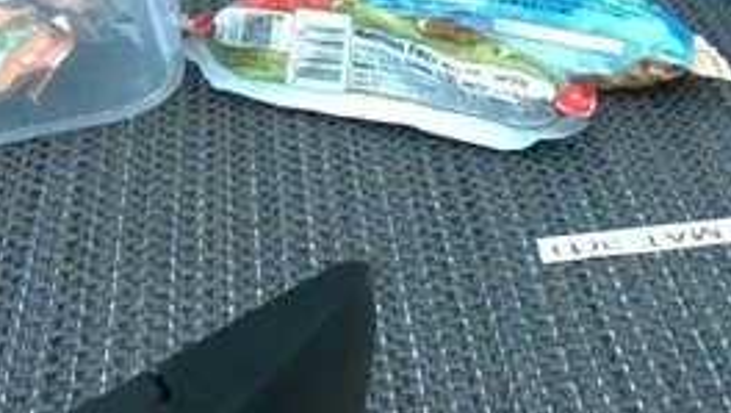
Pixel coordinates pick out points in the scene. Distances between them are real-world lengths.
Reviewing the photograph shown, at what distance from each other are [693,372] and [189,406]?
178 millimetres

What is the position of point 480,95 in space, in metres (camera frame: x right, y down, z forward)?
(0.035, -0.033, 0.267)

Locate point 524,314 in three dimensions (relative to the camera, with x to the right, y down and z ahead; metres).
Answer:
(0.043, 0.029, 0.236)

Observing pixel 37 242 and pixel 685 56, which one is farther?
pixel 685 56

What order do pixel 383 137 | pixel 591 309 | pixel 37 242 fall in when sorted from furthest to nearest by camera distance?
pixel 383 137
pixel 37 242
pixel 591 309

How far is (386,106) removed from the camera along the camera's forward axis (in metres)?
0.280

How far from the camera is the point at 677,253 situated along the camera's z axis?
0.249 metres

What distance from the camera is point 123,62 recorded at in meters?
0.279

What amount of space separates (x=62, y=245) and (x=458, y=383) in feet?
0.374

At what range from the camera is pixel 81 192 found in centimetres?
27.2

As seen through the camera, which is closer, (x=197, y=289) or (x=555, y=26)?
(x=197, y=289)

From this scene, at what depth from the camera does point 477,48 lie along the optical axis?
28.1 cm

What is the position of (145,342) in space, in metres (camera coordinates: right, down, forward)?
(-0.052, 0.033, 0.235)

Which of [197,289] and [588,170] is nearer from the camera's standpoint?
[197,289]

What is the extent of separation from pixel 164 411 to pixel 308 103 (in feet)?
0.723

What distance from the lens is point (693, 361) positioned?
223 millimetres

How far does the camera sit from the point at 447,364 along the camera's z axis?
226 millimetres

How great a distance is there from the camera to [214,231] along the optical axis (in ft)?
0.853

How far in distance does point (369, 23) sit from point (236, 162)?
59 millimetres

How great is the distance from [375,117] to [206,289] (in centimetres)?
7.4

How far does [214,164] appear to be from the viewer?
0.279m

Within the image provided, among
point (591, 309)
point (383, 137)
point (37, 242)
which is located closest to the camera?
point (591, 309)

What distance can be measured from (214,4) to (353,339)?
264 mm
